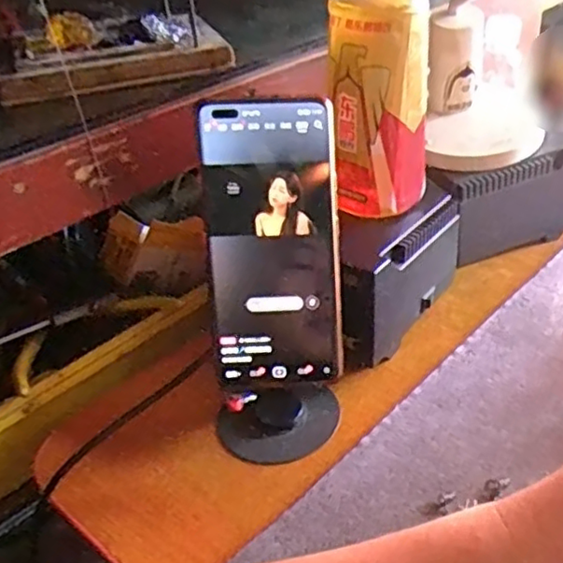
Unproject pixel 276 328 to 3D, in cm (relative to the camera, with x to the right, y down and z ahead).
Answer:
(-0.2, 2.9, 39.1)

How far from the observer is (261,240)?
1.263ft

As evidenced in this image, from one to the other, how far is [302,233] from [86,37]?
0.225 meters

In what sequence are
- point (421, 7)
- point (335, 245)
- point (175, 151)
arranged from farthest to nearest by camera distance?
point (175, 151) → point (421, 7) → point (335, 245)

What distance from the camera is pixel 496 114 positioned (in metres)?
0.576

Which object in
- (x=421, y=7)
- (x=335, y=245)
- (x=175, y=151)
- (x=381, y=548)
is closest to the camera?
(x=381, y=548)

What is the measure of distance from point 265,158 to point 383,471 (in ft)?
0.657

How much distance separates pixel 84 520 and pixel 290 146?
0.250 m

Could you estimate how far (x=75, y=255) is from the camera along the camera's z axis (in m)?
0.557

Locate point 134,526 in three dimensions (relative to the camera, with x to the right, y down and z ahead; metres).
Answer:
(-0.086, 0.145, 0.385)

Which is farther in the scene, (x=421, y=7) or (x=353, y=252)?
(x=353, y=252)

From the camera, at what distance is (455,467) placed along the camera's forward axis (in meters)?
0.386

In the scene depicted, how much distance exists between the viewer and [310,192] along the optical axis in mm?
377

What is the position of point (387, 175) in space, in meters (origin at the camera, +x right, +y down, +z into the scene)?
(0.077, -0.074, 0.460)

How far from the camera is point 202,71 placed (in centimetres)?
46.6

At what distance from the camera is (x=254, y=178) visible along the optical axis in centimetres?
38.4

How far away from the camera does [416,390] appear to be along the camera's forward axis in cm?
44.3

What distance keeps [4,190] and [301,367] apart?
192mm

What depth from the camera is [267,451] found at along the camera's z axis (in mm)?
420

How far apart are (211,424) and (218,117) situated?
202 millimetres

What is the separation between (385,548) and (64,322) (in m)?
0.349

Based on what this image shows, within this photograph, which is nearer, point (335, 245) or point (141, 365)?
point (335, 245)

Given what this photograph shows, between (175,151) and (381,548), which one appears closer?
(381,548)
